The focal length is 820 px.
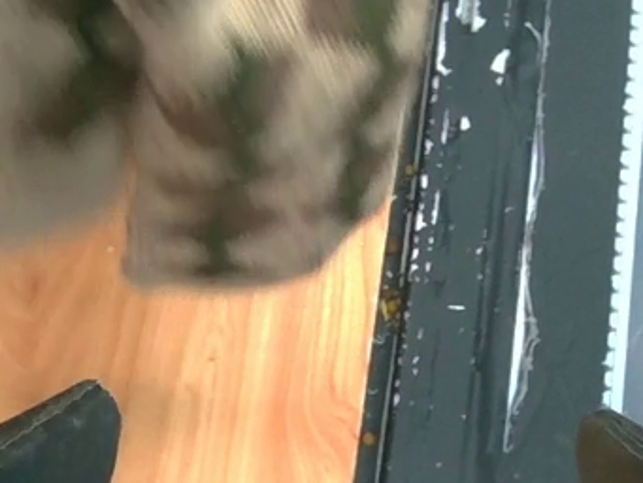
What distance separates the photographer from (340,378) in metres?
0.417

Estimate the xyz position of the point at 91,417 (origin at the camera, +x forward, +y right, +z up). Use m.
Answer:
(0.135, -0.038, -0.030)

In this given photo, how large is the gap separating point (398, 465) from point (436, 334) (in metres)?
0.072

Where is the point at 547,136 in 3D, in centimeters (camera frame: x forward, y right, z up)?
(46.8, 12.9, 5.9)

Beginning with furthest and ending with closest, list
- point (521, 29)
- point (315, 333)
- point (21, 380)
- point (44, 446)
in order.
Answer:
1. point (521, 29)
2. point (315, 333)
3. point (21, 380)
4. point (44, 446)

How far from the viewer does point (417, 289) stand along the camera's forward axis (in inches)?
17.16

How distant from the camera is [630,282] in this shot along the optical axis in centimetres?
45.7

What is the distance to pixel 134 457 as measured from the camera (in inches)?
15.35

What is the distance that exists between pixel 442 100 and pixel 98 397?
0.355m

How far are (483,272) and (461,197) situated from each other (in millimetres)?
44

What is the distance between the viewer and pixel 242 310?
416mm

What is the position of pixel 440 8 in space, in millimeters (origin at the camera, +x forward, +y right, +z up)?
(479, 69, 133)

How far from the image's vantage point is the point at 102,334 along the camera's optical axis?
401 millimetres

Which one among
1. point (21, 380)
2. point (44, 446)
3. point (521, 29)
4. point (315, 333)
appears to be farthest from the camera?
point (521, 29)

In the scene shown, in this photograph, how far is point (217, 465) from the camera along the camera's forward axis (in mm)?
396

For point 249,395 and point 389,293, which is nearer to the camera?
point 249,395

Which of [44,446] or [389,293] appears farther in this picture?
[389,293]

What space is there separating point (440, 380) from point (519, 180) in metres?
0.123

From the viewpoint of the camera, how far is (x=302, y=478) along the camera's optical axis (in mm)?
402

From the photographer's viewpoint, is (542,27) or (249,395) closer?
(249,395)

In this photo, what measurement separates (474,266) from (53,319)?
0.722 ft

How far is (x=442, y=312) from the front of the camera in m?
0.435

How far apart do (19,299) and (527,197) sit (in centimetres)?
27.3
